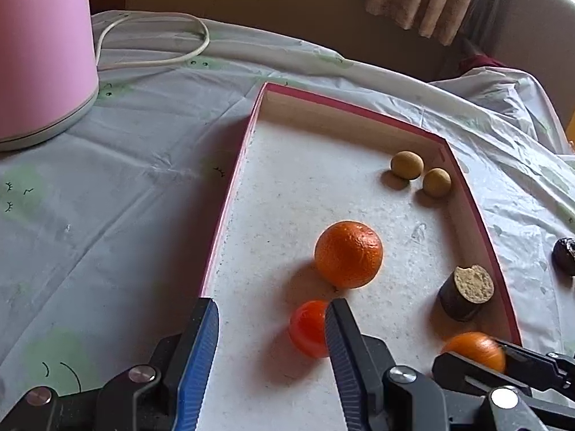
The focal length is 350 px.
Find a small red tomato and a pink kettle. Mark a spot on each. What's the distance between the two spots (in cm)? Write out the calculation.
Small red tomato: pixel (308, 327), depth ≈ 15.9 cm
Pink kettle: pixel (12, 3), depth ≈ 16.7 cm
Gap across the image ≈ 28.8 cm
Depth gap = 16.7 - 15.9 = 0.8 cm
Straight-line distance = √(gap across the image² + depth gap²) = √(28.8² + 0.8²) = 28.8 cm
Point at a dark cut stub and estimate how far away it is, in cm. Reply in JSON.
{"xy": [466, 292], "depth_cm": 19.4}
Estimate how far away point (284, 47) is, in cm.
40.4
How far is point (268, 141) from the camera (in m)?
0.289
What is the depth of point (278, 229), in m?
0.226
